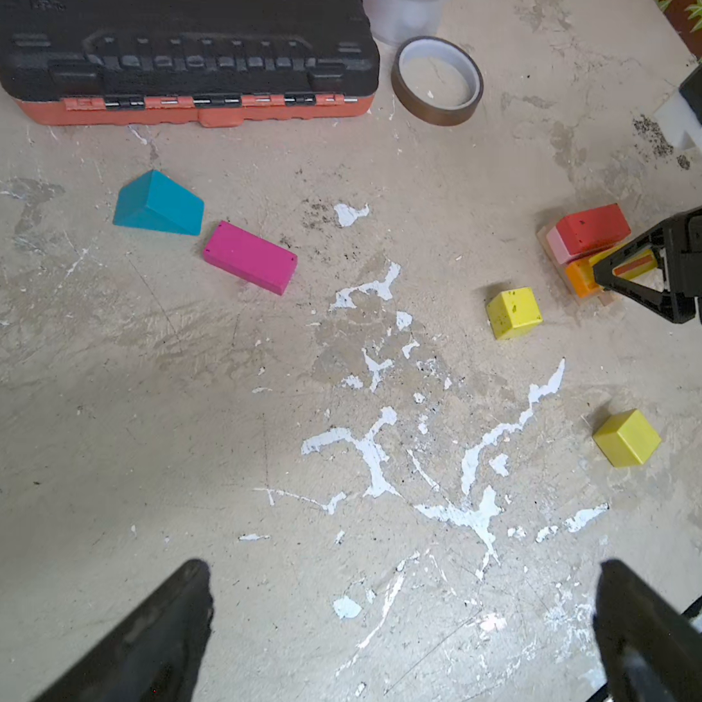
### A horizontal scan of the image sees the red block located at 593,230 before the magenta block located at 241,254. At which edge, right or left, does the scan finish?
left

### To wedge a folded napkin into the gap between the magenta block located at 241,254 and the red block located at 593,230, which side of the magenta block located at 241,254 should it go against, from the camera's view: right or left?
right

